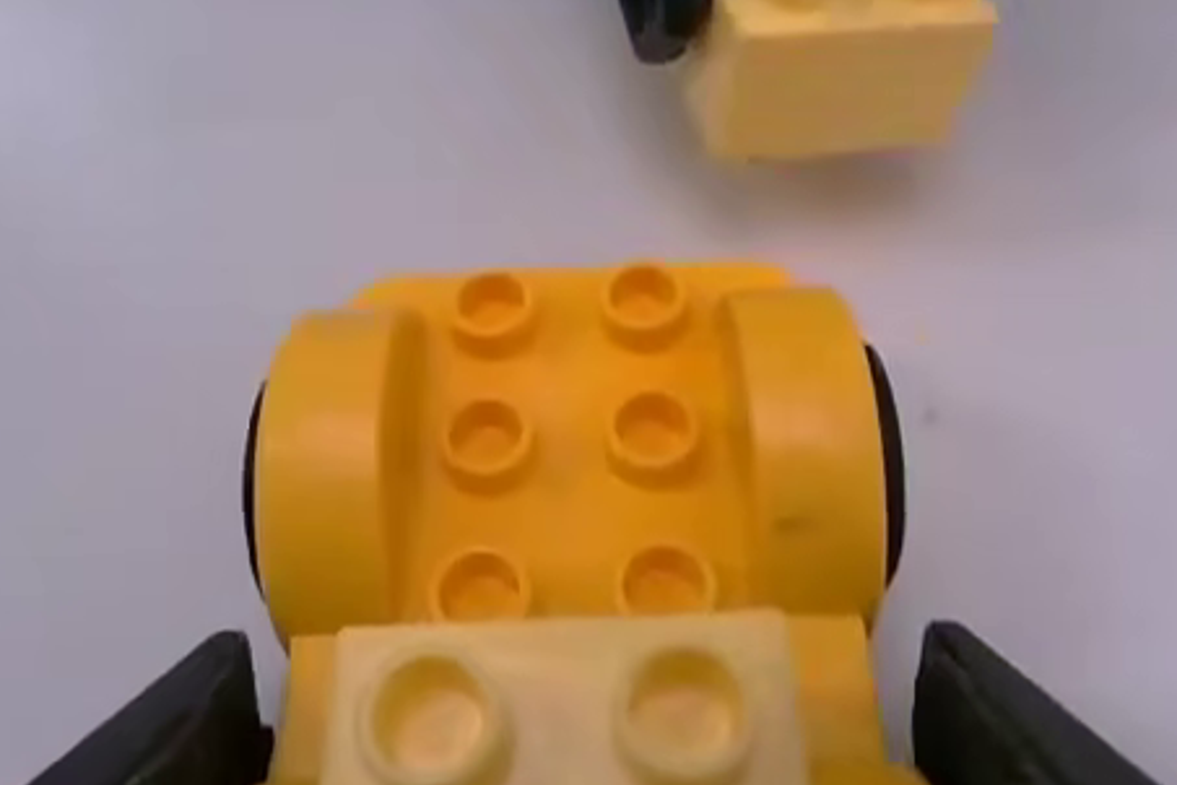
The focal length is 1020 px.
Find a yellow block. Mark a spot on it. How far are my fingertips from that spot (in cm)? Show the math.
Where the fingertips would meet: at (592, 690), depth ≈ 9.5 cm
Yellow block: at (637, 440), depth ≈ 10.0 cm
Ahead = object depth - fingertip depth = 10.0 - 9.5 = 0.5 cm
Right of the fingertips ≈ 0.4 cm
Down from the fingertips ≈ -2.3 cm
Total distance = sqrt(ahead^2 + right^2 + down^2) = sqrt(0.5^2 + 0.4^2 + (-2.3)^2) = 2.4 cm
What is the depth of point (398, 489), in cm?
9.3
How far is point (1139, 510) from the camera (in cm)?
11.6
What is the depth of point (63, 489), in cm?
12.5
